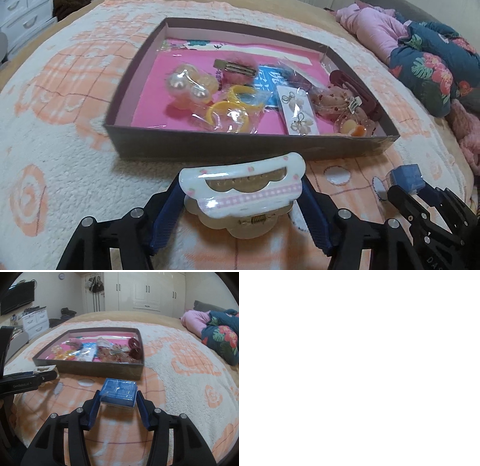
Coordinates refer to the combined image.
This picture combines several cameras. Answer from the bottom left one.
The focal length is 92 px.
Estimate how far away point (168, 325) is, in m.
0.612
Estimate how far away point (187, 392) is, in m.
0.134
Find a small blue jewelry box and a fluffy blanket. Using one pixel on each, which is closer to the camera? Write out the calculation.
Small blue jewelry box: at (119, 391), depth ≈ 10.3 cm
Fluffy blanket: at (186, 376), depth ≈ 16.8 cm
Depths: 10.3 < 16.8
Closer to the camera: small blue jewelry box
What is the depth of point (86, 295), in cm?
229.8
